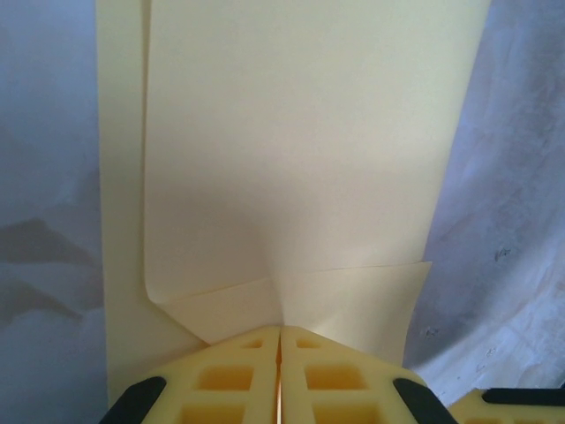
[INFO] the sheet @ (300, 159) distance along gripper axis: 0.007 metres
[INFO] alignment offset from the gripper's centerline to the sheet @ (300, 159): right: 0.005 metres, up: 0.049 metres
